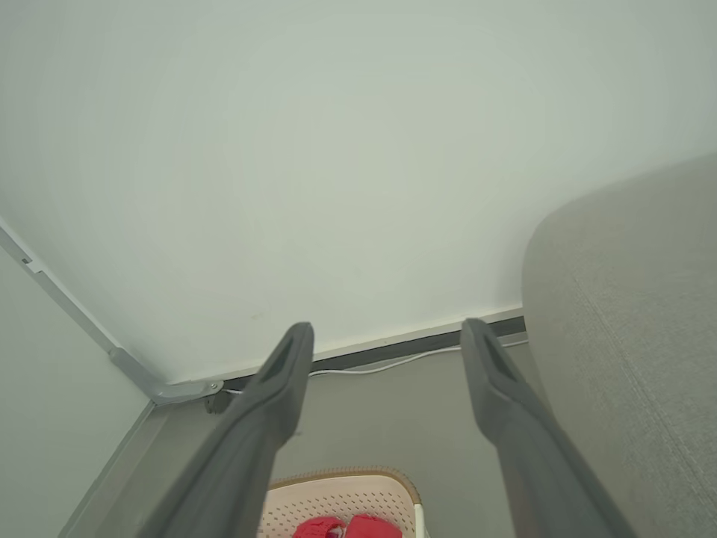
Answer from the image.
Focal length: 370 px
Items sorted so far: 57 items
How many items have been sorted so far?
57 items
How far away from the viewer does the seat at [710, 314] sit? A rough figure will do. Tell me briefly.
Looks like 0.24 m.
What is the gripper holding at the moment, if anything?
The gripper isn't holding anything; its two fingers are open and empty.
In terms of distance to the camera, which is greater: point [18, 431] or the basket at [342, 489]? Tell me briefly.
Point [18, 431].
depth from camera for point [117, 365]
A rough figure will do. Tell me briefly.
Looks like 0.93 m.
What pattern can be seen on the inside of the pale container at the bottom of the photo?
Rows of small dots or holes
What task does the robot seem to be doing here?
Possibly picking up or dropping off items at a basket
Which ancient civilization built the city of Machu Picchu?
Machu Picchu was built by the Inca civilization.
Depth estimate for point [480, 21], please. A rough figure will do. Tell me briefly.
0.52 m.
